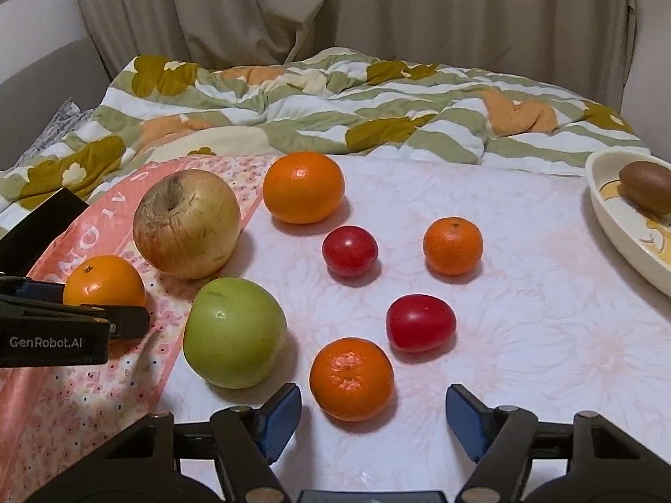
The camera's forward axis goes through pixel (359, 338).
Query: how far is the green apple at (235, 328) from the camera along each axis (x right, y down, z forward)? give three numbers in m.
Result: (-0.057, 0.011, 0.151)
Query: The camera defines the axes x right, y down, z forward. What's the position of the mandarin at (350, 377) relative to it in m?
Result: (-0.008, 0.030, 0.149)
